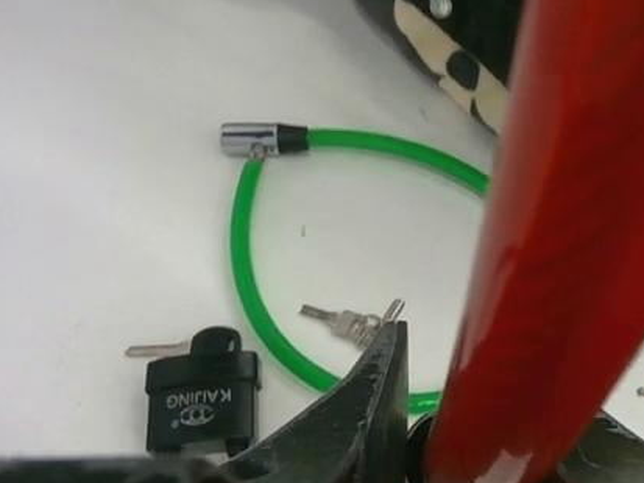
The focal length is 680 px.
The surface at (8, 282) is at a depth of 44.4 centimeters.
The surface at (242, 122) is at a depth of 48.5 centimeters.
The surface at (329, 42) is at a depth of 56.2 centimeters.
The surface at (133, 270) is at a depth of 44.2 centimeters.
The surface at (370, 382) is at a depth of 10.7 centimeters.
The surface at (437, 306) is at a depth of 40.8 centimeters.
